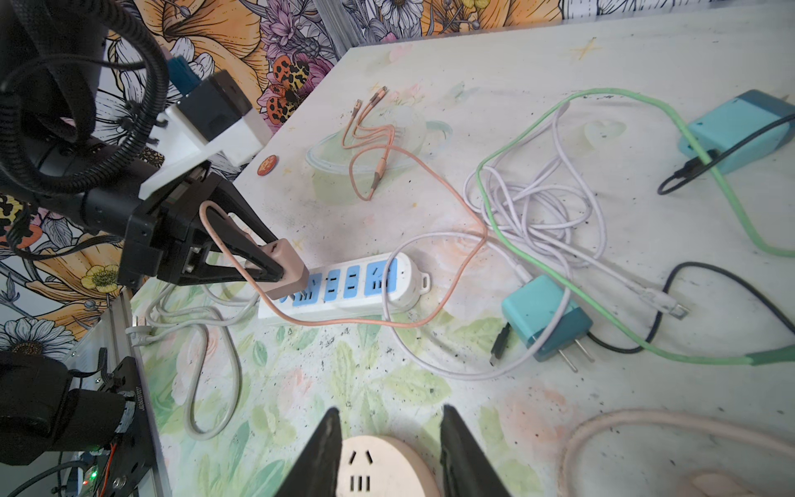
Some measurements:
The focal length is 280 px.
### Relative to the plug at (287, 276), is the hub at (379, 469) up or down in the image?
down

### On which side of the gripper's jaws does the plug at (287, 276) appear in the photo, left or right?
left

